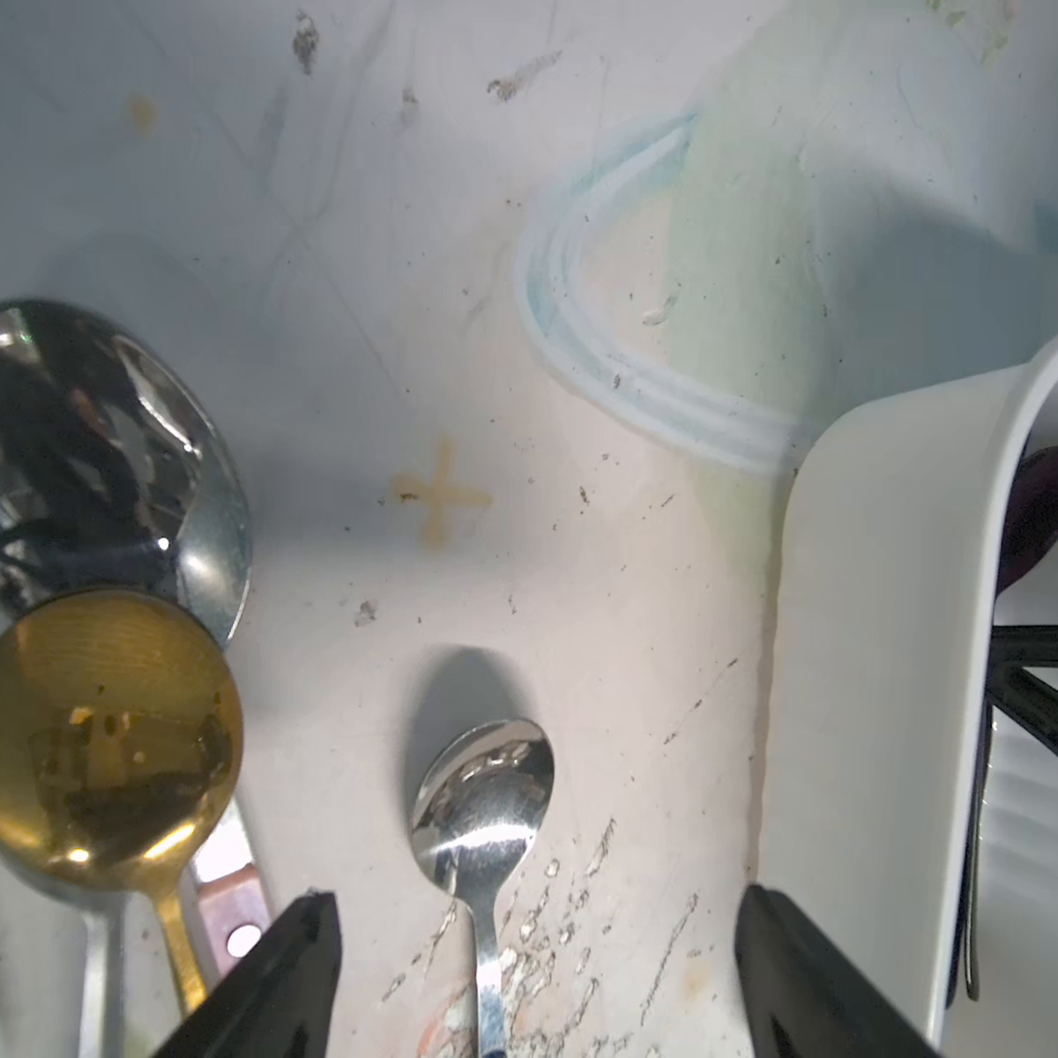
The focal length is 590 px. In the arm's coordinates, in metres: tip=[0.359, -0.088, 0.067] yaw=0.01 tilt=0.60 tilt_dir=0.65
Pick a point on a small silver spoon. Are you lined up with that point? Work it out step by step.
Small silver spoon: pixel (484, 807)
Spot straight below the gripper: (464, 790)
Offset right in the image ≈ 0.005 m
Offset up in the image ≈ -0.004 m
Image right, in the arm's axes = (cos(yaw), sin(yaw)) = (cos(0.01), sin(0.01)) = (1.000, 0.010)
Image up, in the arm's axes = (-sin(yaw), cos(yaw)) = (-0.010, 1.000)
Move = offset right × image right + offset up × image up = 0.005 × (1.000, 0.010) + (-0.004) × (-0.010, 1.000) = (0.005, -0.004) m
Target = tip + move = (0.359, -0.088) + (0.005, -0.004) = (0.364, -0.092) m
Distance to move = √(0.005² + (-0.004)²) = 0.006 m
Lined up (within 0.02 m)? 0.006 < 0.02, so yes
